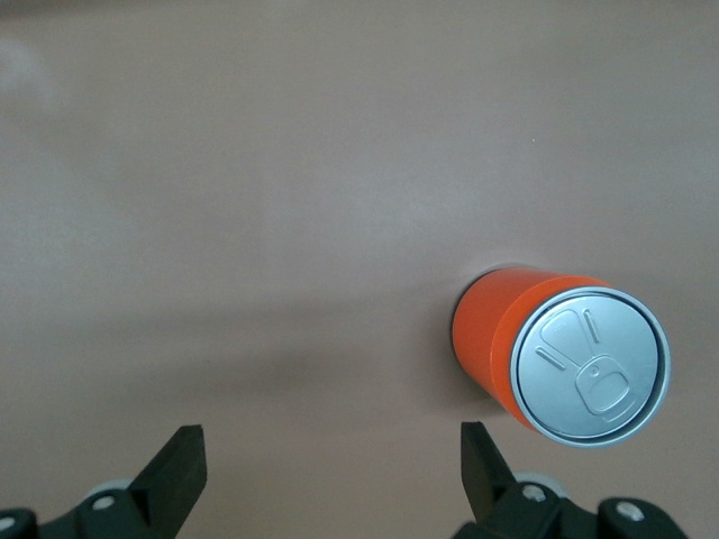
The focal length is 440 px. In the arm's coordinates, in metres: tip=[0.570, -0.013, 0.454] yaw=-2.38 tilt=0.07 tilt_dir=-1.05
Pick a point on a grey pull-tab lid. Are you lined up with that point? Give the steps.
Grey pull-tab lid: at (590, 356)
Spot straight below the gripper: (346, 298)
Gap right in the picture ≈ 0.243 m
Gap up in the picture ≈ -0.041 m
Picture right, in the arm's axes = (cos(yaw), sin(yaw)) = (cos(-2.38), sin(-2.38)) = (-0.724, -0.690)
Picture up, in the arm's axes = (-sin(yaw), cos(yaw)) = (0.690, -0.724)
Move = gap right × picture right + gap up × picture up = 0.243 × (-0.724, -0.690) + (-0.041) × (0.690, -0.724) = (-0.204, -0.138) m
New position = tip + move = (0.570, -0.013) + (-0.204, -0.138) = (0.366, -0.151) m
Distance to move = √((-0.204)² + (-0.138)²) = 0.246 m
Lined up (within 0.02 m)? 0.246 ≥ 0.02, so no
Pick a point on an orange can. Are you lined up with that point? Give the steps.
Orange can: at (565, 348)
Spot straight below the gripper: (346, 298)
Gap right in the picture ≈ 0.218 m
Gap up in the picture ≈ -0.032 m
Picture right, in the arm's axes = (cos(yaw), sin(yaw)) = (cos(-2.38), sin(-2.38)) = (-0.724, -0.690)
Picture up, in the arm's axes = (-sin(yaw), cos(yaw)) = (0.690, -0.724)
Move = gap right × picture right + gap up × picture up = 0.218 × (-0.724, -0.690) + (-0.032) × (0.690, -0.724) = (-0.180, -0.127) m
New position = tip + move = (0.570, -0.013) + (-0.180, -0.127) = (0.390, -0.140) m
Distance to move = √((-0.180)² + (-0.127)²) = 0.220 m
Lined up (within 0.02 m)? 0.220 ≥ 0.02, so no
